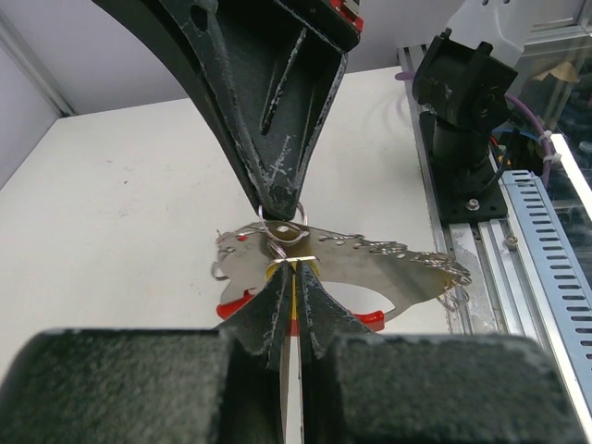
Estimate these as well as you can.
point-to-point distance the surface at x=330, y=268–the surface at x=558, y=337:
10 in
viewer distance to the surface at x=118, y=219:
20 in
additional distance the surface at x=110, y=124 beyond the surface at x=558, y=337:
15 in
